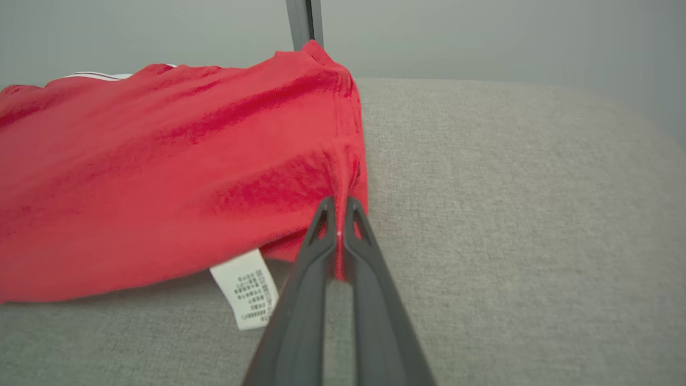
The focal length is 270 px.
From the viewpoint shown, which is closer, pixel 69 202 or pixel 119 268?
pixel 119 268

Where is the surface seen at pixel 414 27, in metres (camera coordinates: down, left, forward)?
(-0.312, -0.134, 0.489)

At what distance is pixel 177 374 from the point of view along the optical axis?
120 millimetres

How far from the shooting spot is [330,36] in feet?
1.711

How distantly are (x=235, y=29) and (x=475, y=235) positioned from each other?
594 mm

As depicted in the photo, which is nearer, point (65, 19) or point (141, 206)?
point (141, 206)

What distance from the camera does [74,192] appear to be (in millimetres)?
173

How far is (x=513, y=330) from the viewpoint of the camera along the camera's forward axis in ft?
0.426

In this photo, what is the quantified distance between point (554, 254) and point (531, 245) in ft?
0.044

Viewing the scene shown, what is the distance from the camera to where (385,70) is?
55.9 cm

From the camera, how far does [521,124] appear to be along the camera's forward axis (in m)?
0.234

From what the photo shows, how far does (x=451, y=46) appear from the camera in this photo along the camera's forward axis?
504 mm

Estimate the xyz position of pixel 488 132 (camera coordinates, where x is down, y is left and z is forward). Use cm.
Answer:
(-5.2, -12.6, 22.6)

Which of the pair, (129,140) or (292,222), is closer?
(292,222)

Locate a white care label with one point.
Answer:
[246, 289]

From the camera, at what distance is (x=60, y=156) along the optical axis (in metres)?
0.185

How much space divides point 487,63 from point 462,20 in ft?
0.329

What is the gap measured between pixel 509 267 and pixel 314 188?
0.119m
